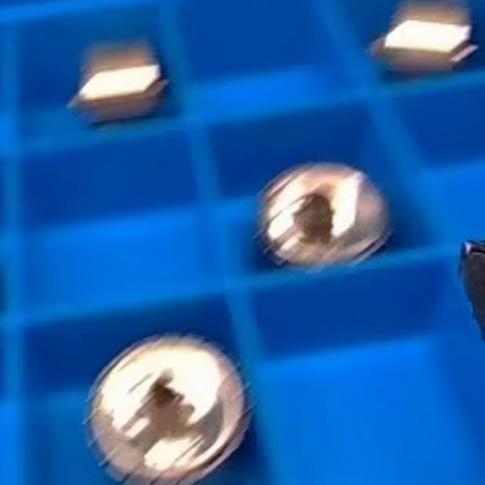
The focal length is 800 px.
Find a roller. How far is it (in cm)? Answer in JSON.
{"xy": [168, 410], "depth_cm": 17.7}
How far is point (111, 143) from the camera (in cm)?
22.1
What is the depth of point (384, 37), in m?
0.250
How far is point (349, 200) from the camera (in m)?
0.211
